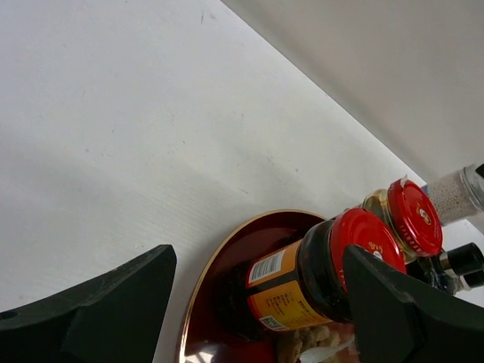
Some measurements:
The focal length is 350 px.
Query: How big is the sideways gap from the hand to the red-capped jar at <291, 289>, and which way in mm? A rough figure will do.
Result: right by 19 millimeters
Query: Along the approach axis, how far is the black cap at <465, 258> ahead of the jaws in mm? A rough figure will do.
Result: 80 millimeters
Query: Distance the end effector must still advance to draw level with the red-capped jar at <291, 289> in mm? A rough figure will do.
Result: 18 millimeters
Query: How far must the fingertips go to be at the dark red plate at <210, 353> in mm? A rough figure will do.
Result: 141 millimeters
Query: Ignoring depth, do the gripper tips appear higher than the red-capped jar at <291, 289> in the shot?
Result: yes
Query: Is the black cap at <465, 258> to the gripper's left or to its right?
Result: right
